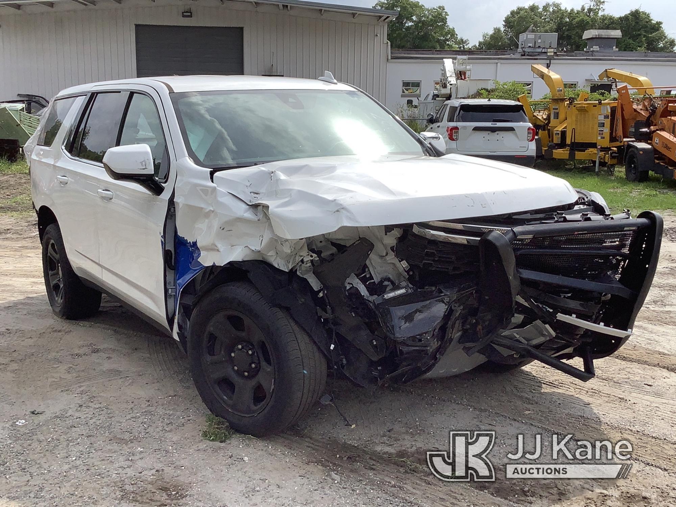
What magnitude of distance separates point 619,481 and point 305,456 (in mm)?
1521

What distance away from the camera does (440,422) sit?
370 cm

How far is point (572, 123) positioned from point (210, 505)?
1680 cm

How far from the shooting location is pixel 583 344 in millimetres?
3496

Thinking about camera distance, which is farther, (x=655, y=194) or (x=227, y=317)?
(x=655, y=194)

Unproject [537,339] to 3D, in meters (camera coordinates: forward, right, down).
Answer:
(3.40, 1.04, 0.45)

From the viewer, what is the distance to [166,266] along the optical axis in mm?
3746

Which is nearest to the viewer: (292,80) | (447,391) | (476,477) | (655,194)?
(476,477)

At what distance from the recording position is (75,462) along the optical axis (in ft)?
10.8

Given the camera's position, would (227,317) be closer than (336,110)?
Yes

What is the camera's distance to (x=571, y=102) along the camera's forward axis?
60.9 feet

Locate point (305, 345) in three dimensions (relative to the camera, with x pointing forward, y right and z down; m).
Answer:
(3.17, -0.16, 0.45)

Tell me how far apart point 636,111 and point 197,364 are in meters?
15.6

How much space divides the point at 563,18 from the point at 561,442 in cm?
8424

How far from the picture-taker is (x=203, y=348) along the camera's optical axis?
3.58 meters

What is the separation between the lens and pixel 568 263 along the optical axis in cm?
315

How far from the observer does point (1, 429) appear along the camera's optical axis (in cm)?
368

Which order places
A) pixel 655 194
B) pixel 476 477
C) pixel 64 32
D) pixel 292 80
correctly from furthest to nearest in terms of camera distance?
pixel 64 32 → pixel 655 194 → pixel 292 80 → pixel 476 477

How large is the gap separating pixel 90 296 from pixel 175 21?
55.1 feet

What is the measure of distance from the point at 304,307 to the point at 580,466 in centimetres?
160

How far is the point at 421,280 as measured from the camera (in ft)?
10.5

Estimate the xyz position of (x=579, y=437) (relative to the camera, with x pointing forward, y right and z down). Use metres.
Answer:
(3.55, 1.31, 1.00)

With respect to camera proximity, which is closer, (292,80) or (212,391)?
(212,391)
